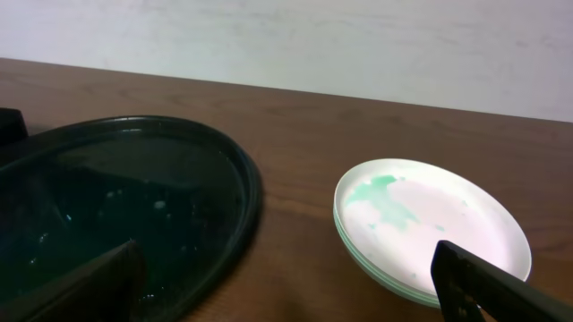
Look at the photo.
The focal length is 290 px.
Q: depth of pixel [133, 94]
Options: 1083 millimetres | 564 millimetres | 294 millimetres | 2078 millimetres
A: 564 millimetres
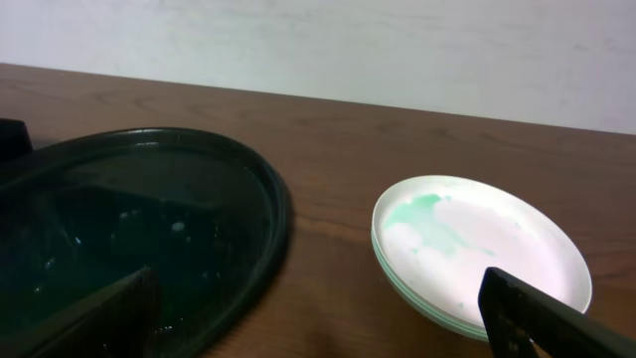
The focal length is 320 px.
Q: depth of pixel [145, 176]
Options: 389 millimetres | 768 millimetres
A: 389 millimetres
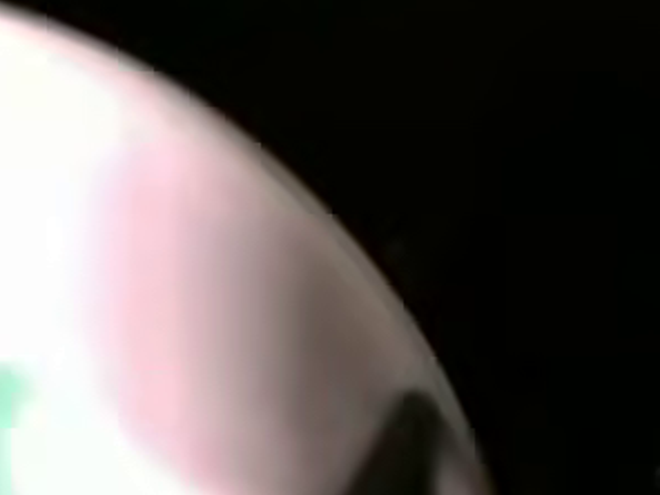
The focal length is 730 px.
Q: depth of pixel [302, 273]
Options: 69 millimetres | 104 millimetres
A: 104 millimetres
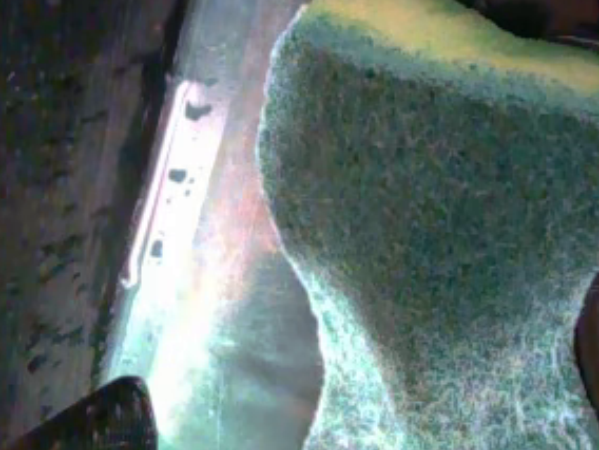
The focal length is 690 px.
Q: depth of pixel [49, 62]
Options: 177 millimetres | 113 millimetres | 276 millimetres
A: 113 millimetres
